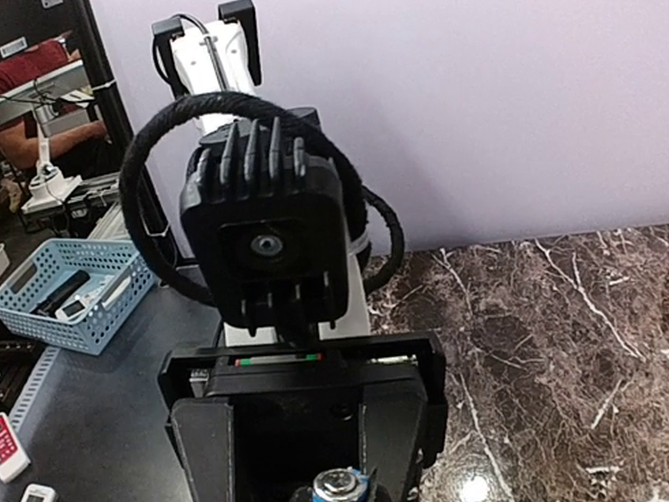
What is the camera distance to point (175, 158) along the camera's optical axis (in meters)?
0.74

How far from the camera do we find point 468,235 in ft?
2.62

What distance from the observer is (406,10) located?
588mm

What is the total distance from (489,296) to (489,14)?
0.41 metres

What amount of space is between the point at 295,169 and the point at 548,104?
0.69 metres

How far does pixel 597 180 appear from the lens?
72.8 cm

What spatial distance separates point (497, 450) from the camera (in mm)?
450

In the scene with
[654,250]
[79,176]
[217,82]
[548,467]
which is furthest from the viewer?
[79,176]

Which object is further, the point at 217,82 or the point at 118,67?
the point at 118,67

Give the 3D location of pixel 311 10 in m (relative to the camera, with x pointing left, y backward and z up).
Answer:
(0.032, -0.592, 0.335)

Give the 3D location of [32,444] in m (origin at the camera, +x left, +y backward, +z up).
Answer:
(0.436, -0.535, -0.272)

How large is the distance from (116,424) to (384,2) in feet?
2.24

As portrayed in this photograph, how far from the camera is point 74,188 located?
1204mm

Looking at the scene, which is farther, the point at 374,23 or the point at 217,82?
the point at 374,23

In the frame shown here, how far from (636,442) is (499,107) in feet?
1.66

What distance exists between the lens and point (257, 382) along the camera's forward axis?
0.14 metres

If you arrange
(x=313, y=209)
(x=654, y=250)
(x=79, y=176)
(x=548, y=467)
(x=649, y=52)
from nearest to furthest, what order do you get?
1. (x=313, y=209)
2. (x=548, y=467)
3. (x=649, y=52)
4. (x=654, y=250)
5. (x=79, y=176)

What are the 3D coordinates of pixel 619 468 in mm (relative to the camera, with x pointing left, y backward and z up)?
(-301, -393, -227)

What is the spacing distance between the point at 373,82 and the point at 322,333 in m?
0.56

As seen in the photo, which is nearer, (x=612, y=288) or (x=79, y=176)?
(x=612, y=288)

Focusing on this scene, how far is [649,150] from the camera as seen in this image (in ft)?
2.25

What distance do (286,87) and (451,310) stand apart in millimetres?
400

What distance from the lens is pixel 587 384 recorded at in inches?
19.31
